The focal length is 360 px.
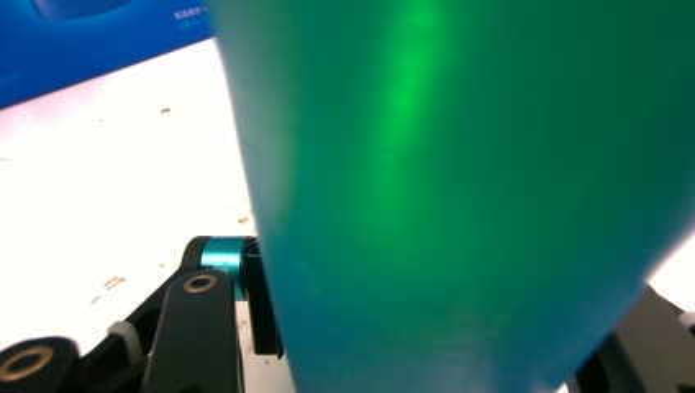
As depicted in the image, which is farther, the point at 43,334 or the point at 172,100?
the point at 172,100

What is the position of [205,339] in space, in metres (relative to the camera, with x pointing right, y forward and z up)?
(-0.024, 0.062, -0.025)

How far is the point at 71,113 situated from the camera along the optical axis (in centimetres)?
25.1

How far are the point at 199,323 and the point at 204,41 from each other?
34.4cm

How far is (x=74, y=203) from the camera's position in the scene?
0.19 meters

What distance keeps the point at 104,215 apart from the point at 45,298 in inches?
1.90

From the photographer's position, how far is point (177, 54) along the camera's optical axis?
320 millimetres

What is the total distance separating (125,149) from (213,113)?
62 millimetres

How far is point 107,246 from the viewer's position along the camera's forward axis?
0.17 m

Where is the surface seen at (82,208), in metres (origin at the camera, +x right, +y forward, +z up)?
(-0.142, 0.190, -0.006)

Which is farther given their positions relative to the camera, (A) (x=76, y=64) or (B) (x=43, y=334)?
(A) (x=76, y=64)

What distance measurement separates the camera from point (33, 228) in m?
0.18

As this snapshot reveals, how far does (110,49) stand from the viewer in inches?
11.27

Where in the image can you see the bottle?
(459, 179)

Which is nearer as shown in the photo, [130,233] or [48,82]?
[130,233]

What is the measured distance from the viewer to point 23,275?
0.16 m

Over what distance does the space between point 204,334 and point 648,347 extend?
7.7 cm

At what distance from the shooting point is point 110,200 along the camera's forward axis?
0.20 meters
